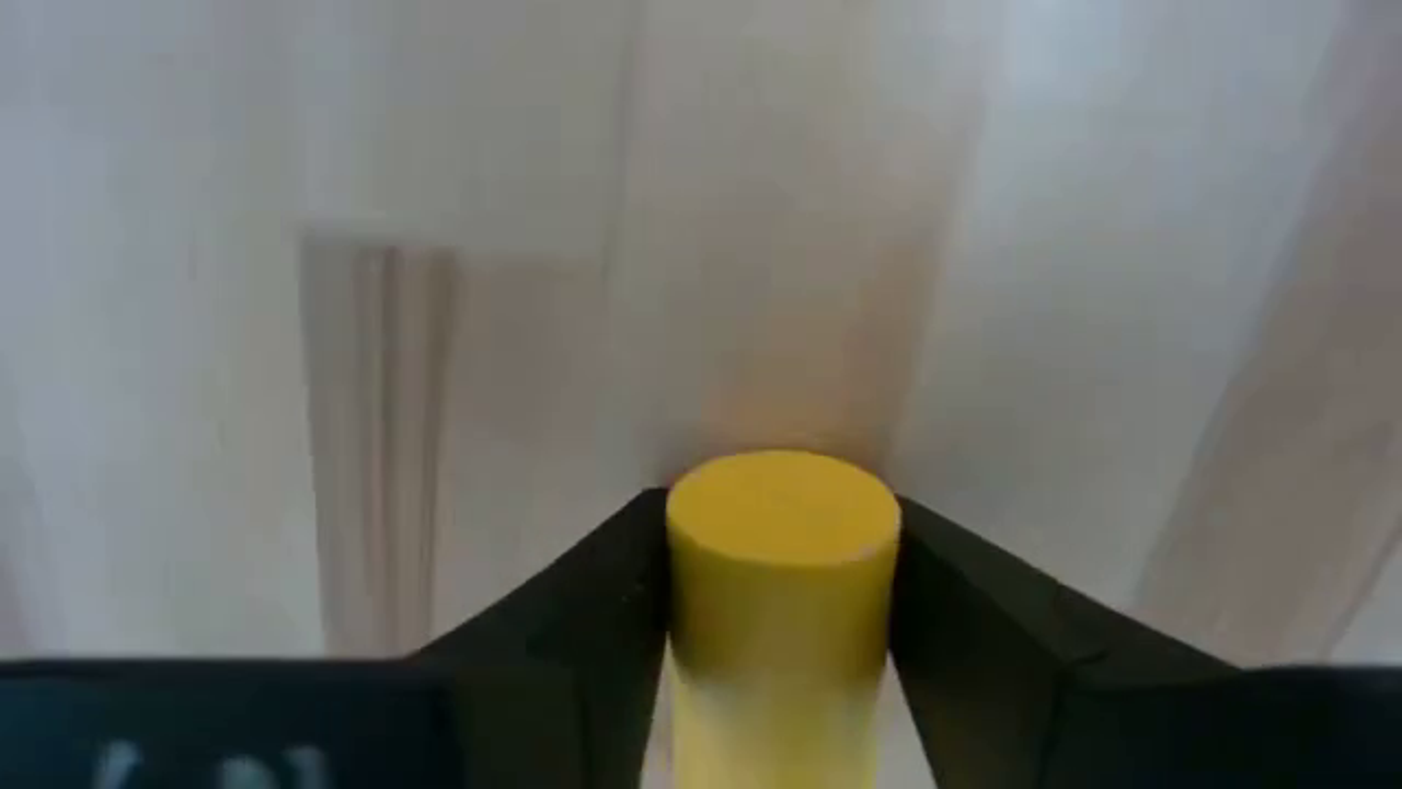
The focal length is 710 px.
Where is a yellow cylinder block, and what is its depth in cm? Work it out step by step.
Pixel: (785, 575)
Endpoints: (673, 619), (888, 619)
Size in pixels = 888 - 673 = 215 px
Real size: about 2.7 cm
Distance from the camera = focal length * real size / size in pixels = 710 * 2.7 / 215 = 8.9 cm
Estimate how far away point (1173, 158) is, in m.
0.09
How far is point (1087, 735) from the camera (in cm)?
5.4
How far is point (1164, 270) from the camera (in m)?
0.10
